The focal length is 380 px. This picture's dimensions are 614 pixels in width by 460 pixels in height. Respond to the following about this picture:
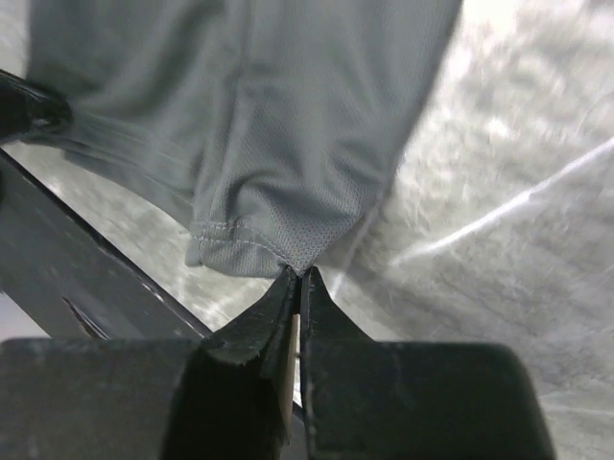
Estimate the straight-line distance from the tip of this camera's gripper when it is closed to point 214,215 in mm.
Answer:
50

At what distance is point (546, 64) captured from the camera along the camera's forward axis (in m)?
0.12

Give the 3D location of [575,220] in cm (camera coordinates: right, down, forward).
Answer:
(8.6, -0.2, 12.4)

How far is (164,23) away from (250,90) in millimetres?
55

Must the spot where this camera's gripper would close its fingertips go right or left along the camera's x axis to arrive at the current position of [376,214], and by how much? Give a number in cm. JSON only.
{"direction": "right", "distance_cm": 3.1}

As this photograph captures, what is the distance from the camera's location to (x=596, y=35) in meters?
0.11

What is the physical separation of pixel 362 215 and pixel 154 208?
4.97 inches

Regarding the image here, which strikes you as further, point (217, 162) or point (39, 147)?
point (39, 147)

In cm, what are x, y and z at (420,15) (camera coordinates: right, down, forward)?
(3.5, -7.1, 12.4)

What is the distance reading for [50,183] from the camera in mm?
251

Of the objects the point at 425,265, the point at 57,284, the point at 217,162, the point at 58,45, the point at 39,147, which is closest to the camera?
the point at 425,265

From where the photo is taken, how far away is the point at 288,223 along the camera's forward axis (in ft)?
0.48

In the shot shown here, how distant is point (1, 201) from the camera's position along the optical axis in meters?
0.28

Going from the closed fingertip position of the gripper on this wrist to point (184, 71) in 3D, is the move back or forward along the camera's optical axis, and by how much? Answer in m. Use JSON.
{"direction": "forward", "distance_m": 0.027}

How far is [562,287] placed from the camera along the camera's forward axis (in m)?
0.13

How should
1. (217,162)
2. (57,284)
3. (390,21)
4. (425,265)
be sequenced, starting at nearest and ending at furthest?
(390,21) < (425,265) < (217,162) < (57,284)

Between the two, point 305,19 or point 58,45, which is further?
point 58,45

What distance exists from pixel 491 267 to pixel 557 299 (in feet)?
0.08

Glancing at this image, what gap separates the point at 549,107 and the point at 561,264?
5.3 cm

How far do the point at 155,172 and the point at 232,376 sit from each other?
175 mm

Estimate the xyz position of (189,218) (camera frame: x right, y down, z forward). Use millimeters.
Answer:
(-66, -5, 199)

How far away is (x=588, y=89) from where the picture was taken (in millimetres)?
113

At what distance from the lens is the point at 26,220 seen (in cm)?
27.2

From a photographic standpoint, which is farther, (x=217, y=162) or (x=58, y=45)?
(x=58, y=45)

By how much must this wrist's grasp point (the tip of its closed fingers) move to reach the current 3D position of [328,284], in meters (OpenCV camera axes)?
(0.012, 0.007, 0.025)

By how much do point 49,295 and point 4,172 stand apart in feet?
0.31

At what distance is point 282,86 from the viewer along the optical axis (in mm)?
154
